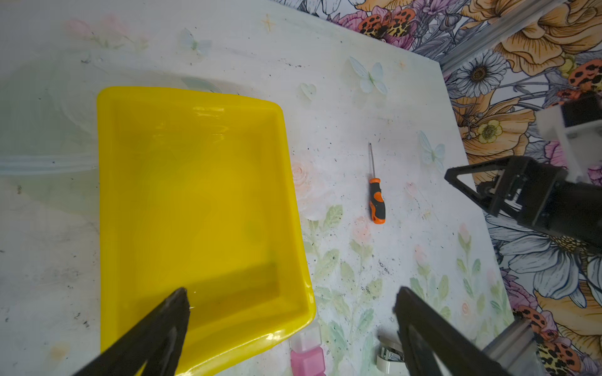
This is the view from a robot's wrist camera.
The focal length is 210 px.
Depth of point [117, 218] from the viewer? about 17.2 centimetres
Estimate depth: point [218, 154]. about 28.9 centimetres
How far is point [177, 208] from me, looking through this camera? about 25.4 centimetres
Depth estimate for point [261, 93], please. about 34.8 centimetres
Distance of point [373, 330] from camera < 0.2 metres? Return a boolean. false
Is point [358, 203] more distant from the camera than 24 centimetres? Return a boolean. true
